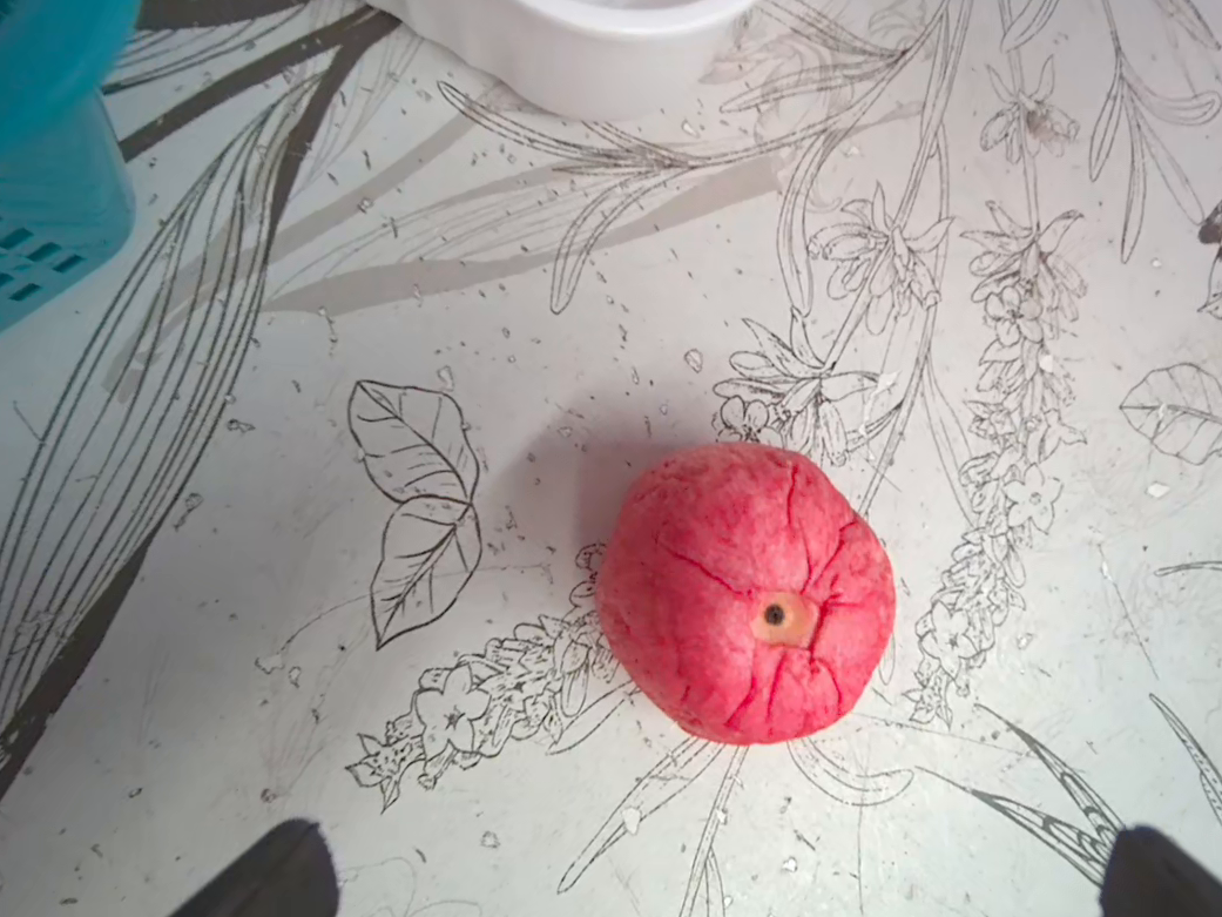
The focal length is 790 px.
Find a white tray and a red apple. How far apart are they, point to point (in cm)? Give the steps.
White tray: at (599, 62), depth ~ 18.8 cm
Red apple: at (748, 571), depth ~ 16.6 cm
Gap in the image plane ~ 11.5 cm
Depth gap = 18.8 - 16.6 = 2.2 cm
Distance = sqrt(gap in the image plane**2 + depth gap**2) = sqrt(11.5**2 + 2.2**2) = 11.7 cm
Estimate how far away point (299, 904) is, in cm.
8.9
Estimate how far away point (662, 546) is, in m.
0.17
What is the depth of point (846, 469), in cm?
24.2
